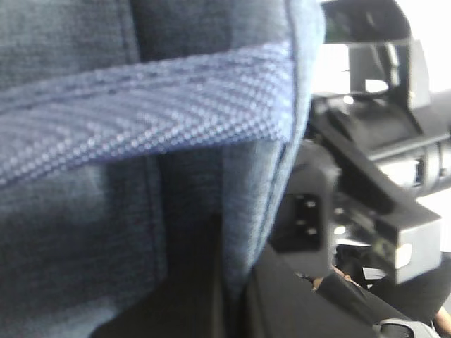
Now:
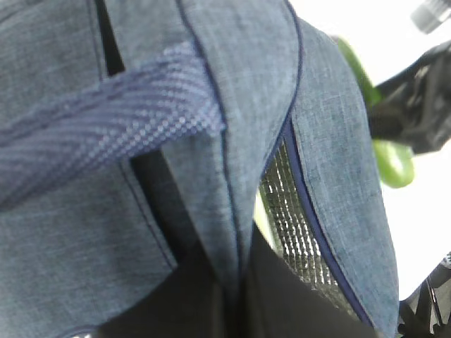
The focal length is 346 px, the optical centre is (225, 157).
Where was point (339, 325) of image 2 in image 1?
on the gripper
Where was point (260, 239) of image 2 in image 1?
on the gripper
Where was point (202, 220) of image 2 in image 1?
moved
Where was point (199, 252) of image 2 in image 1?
on the gripper
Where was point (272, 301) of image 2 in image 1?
on the gripper
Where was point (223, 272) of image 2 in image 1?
on the gripper
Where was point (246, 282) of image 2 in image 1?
on the gripper
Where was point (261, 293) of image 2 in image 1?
on the gripper
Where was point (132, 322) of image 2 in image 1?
on the gripper
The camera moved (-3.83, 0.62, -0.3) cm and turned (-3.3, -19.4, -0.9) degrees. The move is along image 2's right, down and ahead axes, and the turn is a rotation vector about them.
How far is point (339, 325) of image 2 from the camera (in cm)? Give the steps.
Same point in image 1: it moves with the camera, so can't triangulate
Depth ≈ 6.0 cm
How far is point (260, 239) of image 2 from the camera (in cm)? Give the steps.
Same point in image 1: it moves with the camera, so can't triangulate
Depth ≈ 9.8 cm
